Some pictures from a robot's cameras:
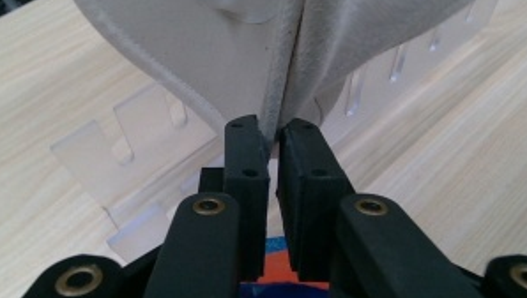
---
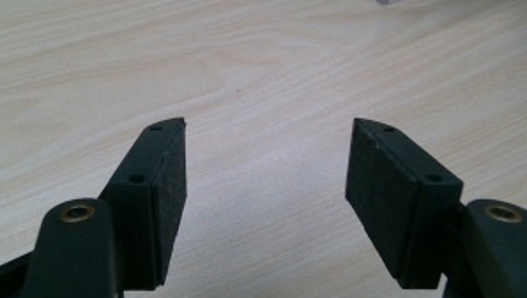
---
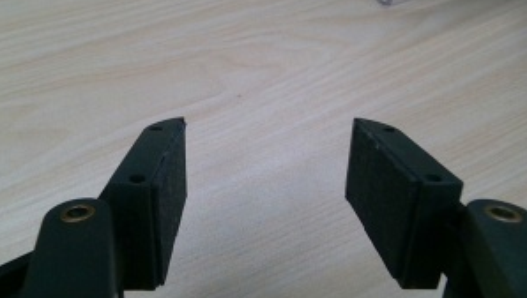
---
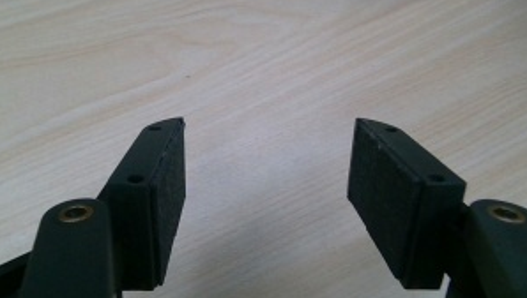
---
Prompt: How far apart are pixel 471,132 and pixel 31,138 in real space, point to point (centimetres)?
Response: Approx. 17.8 cm.

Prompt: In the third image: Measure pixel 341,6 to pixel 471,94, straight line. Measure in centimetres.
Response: Approx. 8.5 cm.

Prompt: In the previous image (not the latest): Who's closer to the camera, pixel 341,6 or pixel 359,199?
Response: Pixel 359,199.

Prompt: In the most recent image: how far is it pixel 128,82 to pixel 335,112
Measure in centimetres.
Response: Approx. 8.9 cm.

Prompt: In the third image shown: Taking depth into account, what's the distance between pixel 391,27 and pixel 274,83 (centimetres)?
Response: Approx. 7.9 cm.

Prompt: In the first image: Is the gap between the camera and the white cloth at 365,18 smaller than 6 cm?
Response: No.

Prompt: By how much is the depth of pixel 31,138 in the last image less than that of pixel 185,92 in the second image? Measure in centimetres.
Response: 3.9 cm.

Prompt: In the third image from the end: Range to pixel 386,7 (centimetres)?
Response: Approx. 22.7 cm.

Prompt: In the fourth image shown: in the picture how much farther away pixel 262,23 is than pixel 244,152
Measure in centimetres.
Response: Approx. 3.5 cm.

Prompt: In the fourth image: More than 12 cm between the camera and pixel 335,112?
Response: Yes.

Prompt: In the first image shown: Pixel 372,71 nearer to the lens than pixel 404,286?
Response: No.

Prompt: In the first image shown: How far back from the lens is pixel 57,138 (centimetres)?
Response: Approx. 27.8 cm.

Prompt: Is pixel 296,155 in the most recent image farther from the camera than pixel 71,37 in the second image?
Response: No.

